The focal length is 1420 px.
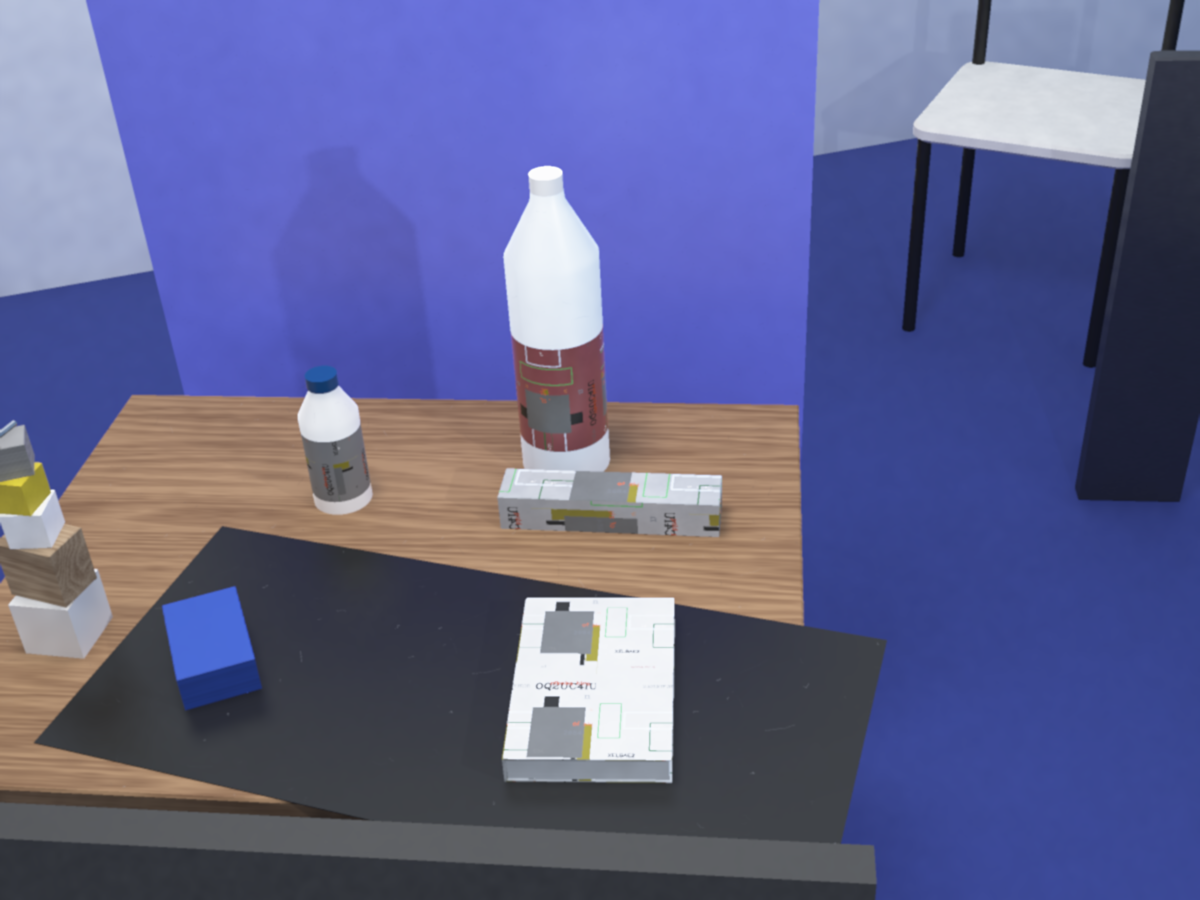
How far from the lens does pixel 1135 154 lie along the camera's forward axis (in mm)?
2175

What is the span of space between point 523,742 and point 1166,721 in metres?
1.342

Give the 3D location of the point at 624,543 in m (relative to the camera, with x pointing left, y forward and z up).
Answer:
(-0.023, 1.322, -0.087)

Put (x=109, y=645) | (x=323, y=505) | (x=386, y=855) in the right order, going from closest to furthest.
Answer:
(x=386, y=855) < (x=109, y=645) < (x=323, y=505)

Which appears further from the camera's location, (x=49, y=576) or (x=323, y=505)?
(x=323, y=505)

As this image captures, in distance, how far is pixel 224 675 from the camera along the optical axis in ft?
3.805

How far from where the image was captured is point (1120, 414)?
95.00 inches

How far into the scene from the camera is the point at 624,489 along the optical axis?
4.355 feet

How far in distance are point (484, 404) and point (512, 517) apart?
22.9cm

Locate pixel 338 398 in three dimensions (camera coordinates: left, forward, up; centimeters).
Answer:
(24.5, 132.9, 4.8)

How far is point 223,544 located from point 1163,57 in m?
1.535

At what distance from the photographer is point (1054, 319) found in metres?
3.057

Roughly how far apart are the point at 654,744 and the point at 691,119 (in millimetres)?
708

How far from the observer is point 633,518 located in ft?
4.337

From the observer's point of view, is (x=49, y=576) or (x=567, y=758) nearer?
(x=567, y=758)

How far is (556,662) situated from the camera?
1155 mm

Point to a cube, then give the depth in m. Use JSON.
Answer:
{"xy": [62, 623], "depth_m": 1.204}

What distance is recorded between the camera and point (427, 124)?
1.524m
